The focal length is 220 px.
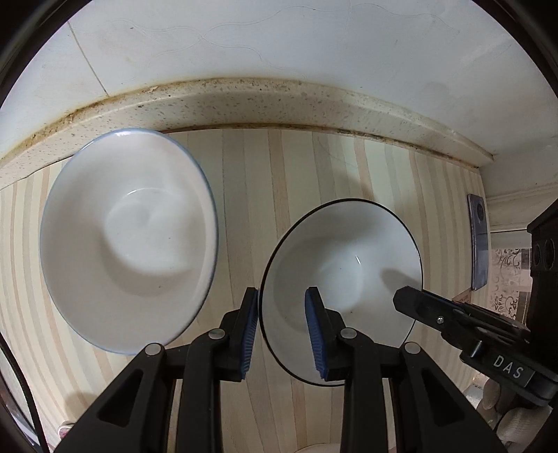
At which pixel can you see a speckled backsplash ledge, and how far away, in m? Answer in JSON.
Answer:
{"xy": [279, 104], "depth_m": 0.156}

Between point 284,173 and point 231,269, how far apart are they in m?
0.09

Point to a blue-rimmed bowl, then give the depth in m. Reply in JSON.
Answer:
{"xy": [129, 237], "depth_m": 0.133}

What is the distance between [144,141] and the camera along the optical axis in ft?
0.29

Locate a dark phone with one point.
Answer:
(478, 244)

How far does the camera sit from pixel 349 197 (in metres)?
0.18

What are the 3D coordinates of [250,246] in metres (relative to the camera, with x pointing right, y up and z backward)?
(-0.023, -0.008, -0.158)

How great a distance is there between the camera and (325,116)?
17.4cm

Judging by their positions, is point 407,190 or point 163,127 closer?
point 163,127

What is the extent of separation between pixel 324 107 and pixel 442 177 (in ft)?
0.66

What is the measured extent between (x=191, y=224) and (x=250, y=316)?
0.09m

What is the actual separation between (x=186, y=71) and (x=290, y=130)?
102mm

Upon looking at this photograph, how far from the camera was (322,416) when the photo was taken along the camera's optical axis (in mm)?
165

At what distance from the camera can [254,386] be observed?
5.92 inches

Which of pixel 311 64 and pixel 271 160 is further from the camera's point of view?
pixel 271 160

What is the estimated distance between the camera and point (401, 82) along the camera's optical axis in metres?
0.13

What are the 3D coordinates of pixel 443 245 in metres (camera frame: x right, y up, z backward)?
(0.212, -0.013, -0.220)

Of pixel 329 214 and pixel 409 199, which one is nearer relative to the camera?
pixel 329 214

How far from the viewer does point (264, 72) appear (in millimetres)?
124

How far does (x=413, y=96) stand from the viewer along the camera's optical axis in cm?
14.7
